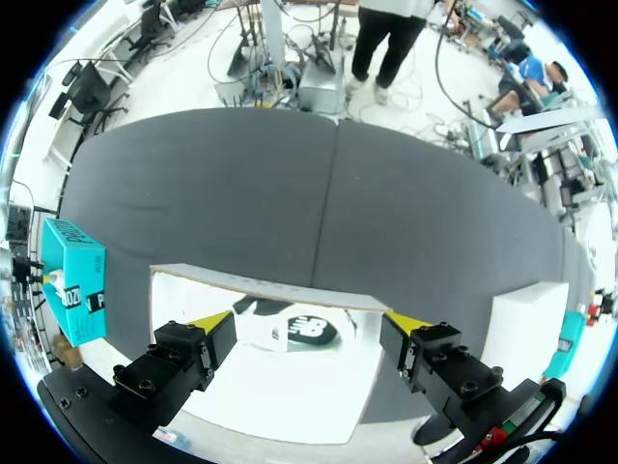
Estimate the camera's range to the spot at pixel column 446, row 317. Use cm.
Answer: 34.8 centimetres.
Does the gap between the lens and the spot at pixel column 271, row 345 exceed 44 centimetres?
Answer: No.
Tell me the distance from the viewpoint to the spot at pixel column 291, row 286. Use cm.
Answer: 34.0 centimetres.
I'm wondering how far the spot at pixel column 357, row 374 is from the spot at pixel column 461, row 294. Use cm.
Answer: 29.7 centimetres.
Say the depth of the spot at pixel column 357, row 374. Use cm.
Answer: 24.4 centimetres.
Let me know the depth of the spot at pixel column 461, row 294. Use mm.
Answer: 353 millimetres.
